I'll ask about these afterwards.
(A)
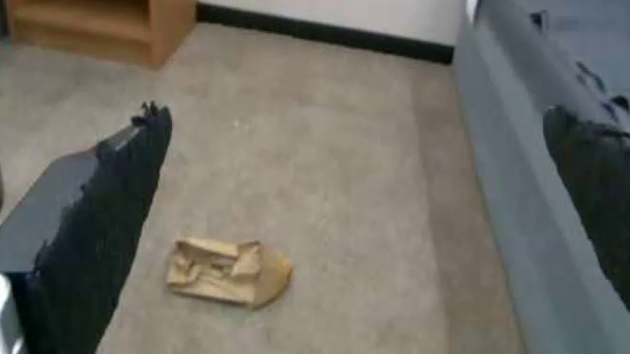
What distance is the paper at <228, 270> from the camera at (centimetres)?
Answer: 67.5cm
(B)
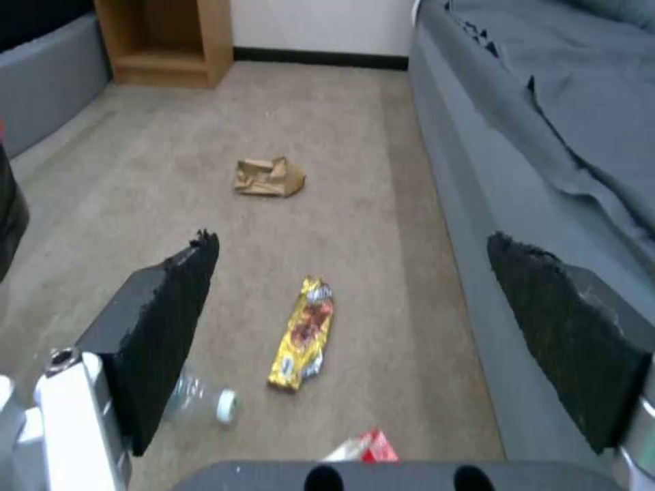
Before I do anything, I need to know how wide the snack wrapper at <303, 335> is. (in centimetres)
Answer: 7.3cm
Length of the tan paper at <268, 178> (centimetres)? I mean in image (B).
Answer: 18.3cm
